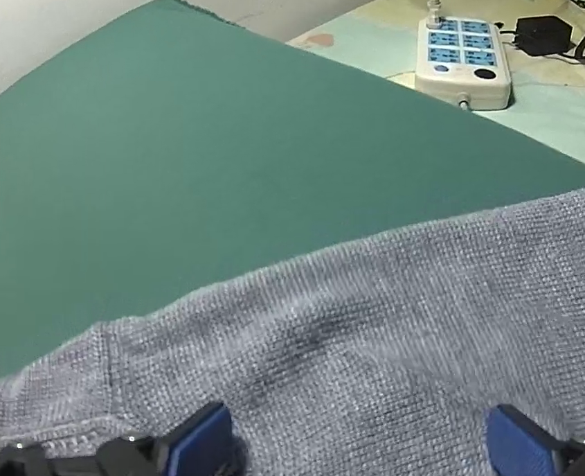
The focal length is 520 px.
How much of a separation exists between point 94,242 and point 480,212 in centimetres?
18.5

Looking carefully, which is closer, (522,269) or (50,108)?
(522,269)

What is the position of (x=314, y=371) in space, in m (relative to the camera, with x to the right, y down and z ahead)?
(0.007, 0.047, 0.178)

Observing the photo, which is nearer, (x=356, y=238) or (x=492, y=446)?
(x=492, y=446)

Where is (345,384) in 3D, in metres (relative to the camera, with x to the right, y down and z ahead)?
(0.017, 0.049, 0.169)

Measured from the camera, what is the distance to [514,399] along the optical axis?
0.508 feet

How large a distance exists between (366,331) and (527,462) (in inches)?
3.29

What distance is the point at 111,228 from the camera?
0.835ft

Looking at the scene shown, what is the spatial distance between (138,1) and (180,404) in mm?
455

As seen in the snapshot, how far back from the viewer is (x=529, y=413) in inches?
5.93

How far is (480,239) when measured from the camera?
0.197m

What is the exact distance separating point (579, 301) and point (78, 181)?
0.882ft

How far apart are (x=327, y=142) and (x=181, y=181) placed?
80 mm

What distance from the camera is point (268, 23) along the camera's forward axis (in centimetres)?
62.5

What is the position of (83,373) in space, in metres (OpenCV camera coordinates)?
(-0.085, 0.051, 0.190)

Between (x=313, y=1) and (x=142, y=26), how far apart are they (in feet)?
0.990

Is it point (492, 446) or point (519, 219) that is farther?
point (519, 219)

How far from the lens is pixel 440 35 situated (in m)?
0.546

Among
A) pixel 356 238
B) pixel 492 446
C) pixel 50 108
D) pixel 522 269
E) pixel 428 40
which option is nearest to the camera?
pixel 492 446

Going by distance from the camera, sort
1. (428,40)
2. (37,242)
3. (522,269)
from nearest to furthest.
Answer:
(522,269) < (37,242) < (428,40)

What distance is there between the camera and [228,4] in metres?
0.570

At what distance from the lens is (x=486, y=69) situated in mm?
486

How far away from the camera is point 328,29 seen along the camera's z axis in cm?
65.8
